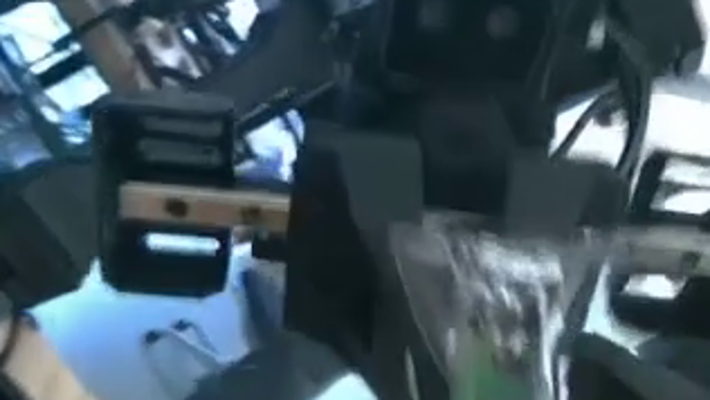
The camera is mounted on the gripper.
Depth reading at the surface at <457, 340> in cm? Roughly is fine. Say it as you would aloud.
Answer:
thirteen centimetres
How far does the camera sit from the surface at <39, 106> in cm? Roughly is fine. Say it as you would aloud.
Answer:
two hundred sixty-five centimetres
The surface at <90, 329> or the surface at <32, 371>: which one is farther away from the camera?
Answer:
the surface at <90, 329>
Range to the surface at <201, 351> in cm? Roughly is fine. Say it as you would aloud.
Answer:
three hundred forty-eight centimetres
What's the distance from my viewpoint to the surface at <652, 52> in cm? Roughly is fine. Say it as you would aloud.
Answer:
twenty-six centimetres
